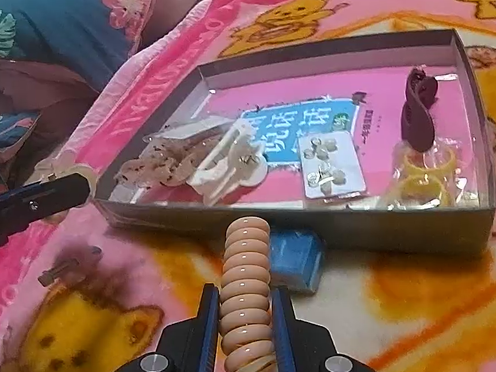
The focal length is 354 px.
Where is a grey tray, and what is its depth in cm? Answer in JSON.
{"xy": [481, 154], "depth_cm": 17.9}
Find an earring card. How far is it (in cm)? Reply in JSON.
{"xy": [329, 165], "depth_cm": 23.6}
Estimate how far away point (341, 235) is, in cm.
18.9
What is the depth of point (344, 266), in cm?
19.5
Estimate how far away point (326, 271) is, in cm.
19.7
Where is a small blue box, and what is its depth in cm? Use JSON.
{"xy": [295, 260], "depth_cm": 18.6}
